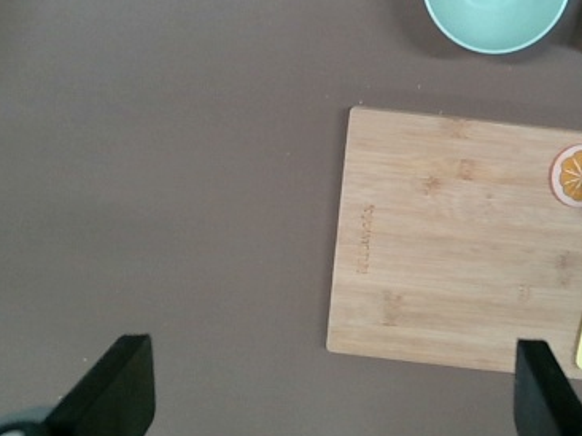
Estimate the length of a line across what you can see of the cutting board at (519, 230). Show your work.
True size: about 23.7 cm
Edge pixels: (503, 370), (531, 127)
Size in the image = sqrt((531 - 503)^2 + (370 - 127)^2) = 245 px
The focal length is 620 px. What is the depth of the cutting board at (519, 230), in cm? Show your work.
Depth = focal length * true size / size in the image = 620 * 23.7 / 245 = 60.0 cm
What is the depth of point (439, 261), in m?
0.572
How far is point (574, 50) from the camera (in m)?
0.551
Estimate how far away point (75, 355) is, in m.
0.614
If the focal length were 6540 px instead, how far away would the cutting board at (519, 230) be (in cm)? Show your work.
Depth = focal length * true size / size in the image = 6540 * 23.7 / 245 = 632.6 cm
